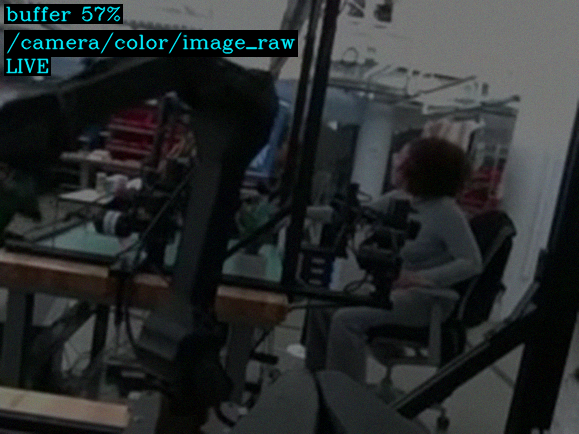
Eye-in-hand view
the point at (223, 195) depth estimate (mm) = 662
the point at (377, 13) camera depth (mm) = 4606
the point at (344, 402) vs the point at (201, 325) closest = point at (344, 402)
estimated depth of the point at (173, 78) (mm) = 607
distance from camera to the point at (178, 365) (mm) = 693
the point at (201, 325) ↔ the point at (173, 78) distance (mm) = 242
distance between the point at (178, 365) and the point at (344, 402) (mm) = 627
